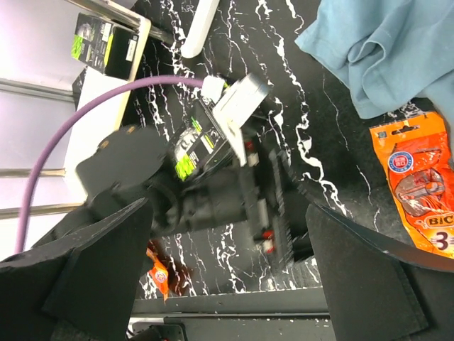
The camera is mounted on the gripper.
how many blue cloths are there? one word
One
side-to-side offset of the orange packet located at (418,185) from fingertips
Right by 8.2 inches.
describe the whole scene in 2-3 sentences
Two dark gripper jaws come in from the bottom of the frame, with a blurry black mechanism and a purple cable in front of the camera. Below is a black surface with white marble veining, with a blue cloth at the top right and an orange BIC packet on the right. Black-and-green packages sit near the middle and upper left, and there's more orange packaging at the lower left.
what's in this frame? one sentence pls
A wrist-camera view of black gripper jaws over a black marble-patterned surface with orange BIC packaging, black-and-green packages and a light blue cloth.
